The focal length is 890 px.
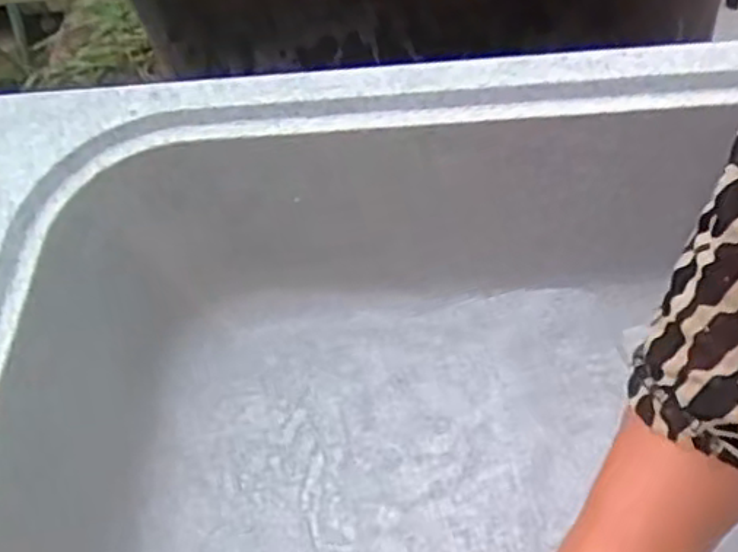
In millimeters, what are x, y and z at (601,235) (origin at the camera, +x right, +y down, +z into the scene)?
(146, -26, 542)

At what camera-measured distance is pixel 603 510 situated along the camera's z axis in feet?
1.16

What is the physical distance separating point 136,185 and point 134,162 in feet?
0.06

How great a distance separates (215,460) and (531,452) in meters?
0.20

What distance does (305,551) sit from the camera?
1.822 ft

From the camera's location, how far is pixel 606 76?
45.7 centimetres

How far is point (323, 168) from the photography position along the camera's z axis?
1.674 ft

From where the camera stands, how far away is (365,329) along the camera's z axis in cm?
60.6

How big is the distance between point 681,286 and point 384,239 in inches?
9.54

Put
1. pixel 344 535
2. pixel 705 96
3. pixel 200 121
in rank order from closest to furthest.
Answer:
pixel 705 96 → pixel 200 121 → pixel 344 535

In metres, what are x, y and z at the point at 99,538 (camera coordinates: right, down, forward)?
(-0.158, 0.156, 0.555)

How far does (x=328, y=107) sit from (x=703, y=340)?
245 mm

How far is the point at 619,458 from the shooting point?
1.174ft

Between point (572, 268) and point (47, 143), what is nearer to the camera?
point (47, 143)

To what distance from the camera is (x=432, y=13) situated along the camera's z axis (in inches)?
22.45

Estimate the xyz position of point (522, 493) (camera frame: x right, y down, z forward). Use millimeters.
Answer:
(95, 132, 539)

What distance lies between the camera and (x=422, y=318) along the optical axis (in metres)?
0.60

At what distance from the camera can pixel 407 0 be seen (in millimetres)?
562

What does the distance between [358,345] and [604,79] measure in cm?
24.8

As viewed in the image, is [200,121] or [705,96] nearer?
[705,96]

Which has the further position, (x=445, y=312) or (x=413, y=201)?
(x=445, y=312)

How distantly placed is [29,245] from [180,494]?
0.625ft

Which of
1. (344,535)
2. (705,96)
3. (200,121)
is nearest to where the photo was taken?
(705,96)
